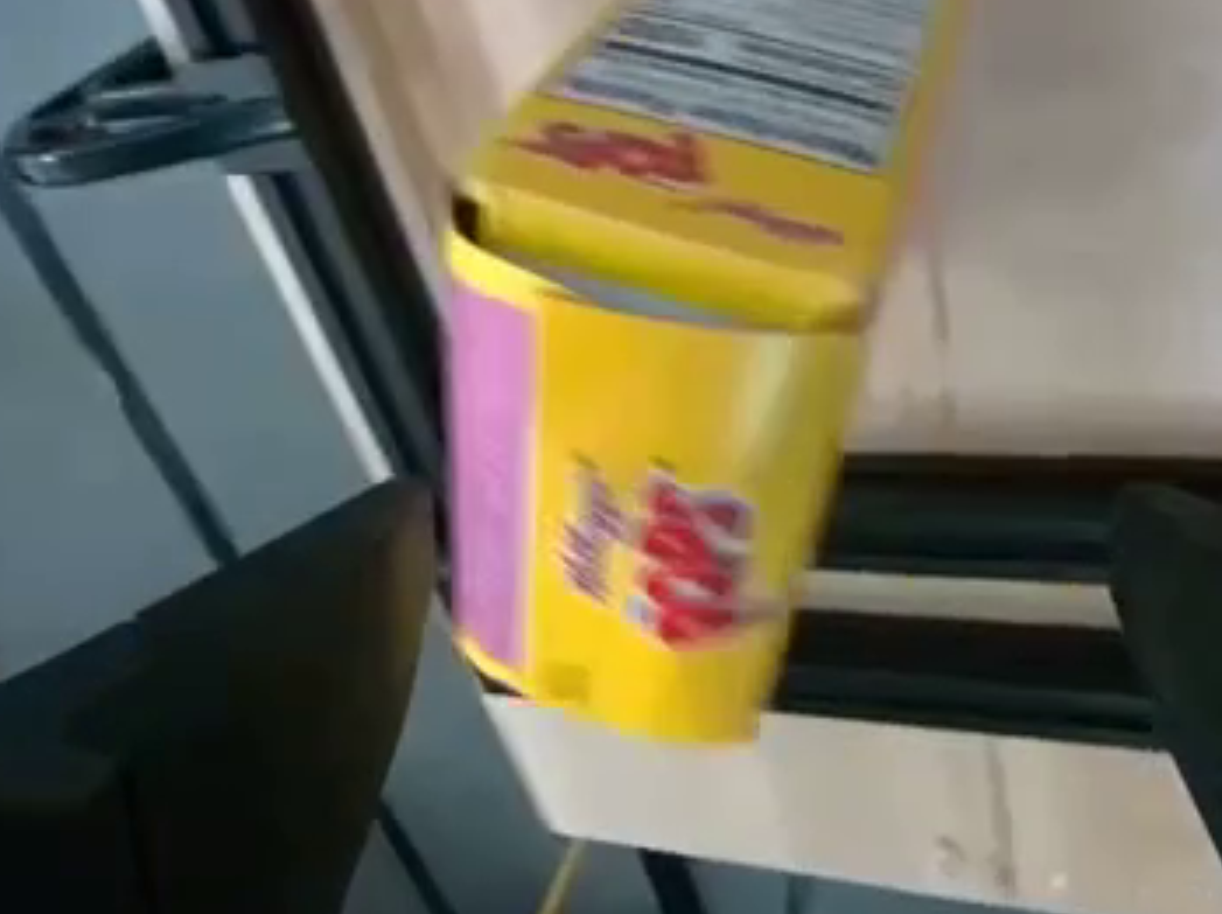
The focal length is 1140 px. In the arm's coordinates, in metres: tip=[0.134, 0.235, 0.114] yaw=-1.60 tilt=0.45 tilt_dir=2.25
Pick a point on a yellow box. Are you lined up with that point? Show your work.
Yellow box: pixel (695, 365)
Where the gripper would land: (808, 488)
Gap right in the image ≈ -0.010 m
Gap up in the image ≈ 0.015 m
Image right, in the arm's axes = (cos(yaw), sin(yaw)) = (cos(-1.60), sin(-1.60)) = (-0.029, -1.000)
Image up, in the arm's axes = (-sin(yaw), cos(yaw)) = (1.000, -0.029)
Move = gap right × image right + gap up × image up = -0.010 × (-0.029, -1.000) + 0.015 × (1.000, -0.029) = (0.015, 0.010) m
Goal = tip + move = (0.134, 0.235) + (0.015, 0.010) = (0.149, 0.245) m
Length of the move = √(0.015² + 0.010²) = 0.018 m
Lined up (within 0.02 m)? 0.018 < 0.02, so yes
